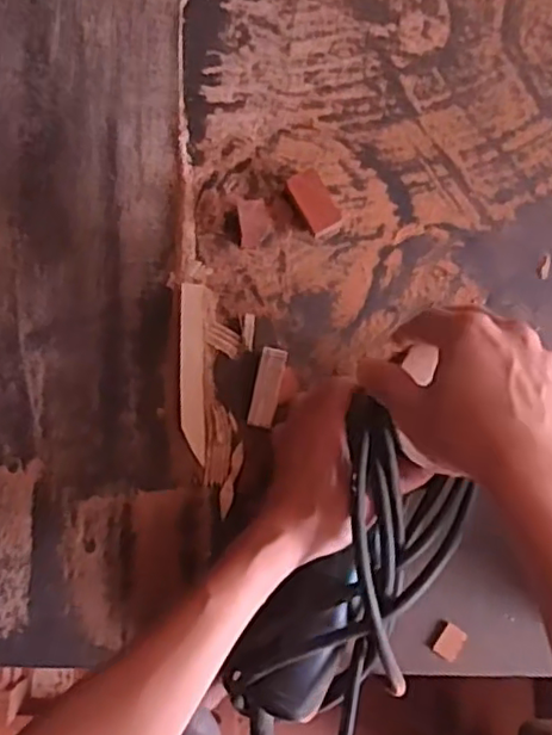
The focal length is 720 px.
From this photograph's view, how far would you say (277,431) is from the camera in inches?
21.72

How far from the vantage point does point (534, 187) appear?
24.57 inches

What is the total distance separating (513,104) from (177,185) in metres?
0.298

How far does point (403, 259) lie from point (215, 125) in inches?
7.76

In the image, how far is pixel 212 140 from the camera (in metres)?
0.611

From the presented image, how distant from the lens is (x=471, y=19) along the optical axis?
64.9cm

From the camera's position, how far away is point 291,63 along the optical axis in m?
0.629

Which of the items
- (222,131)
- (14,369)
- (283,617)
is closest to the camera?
(283,617)

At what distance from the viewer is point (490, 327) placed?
397 millimetres

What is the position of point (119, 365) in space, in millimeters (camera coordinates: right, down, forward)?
(-127, -2, 568)

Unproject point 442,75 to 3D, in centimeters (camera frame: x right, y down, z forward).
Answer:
(14.3, -25.3, 64.0)

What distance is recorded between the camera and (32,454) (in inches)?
21.55

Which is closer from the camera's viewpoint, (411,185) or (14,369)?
(14,369)

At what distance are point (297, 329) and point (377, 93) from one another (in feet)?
0.729

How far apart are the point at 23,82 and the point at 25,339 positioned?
0.230 m

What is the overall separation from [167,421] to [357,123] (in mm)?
303

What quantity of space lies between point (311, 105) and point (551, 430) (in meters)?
0.383

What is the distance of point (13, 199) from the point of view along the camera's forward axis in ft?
1.914

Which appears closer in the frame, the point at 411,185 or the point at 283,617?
the point at 283,617

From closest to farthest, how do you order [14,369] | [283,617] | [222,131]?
[283,617] < [14,369] < [222,131]

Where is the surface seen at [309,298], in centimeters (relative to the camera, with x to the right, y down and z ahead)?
(2.6, -5.6, 59.4)

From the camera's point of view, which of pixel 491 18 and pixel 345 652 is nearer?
pixel 345 652

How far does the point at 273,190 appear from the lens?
605 millimetres
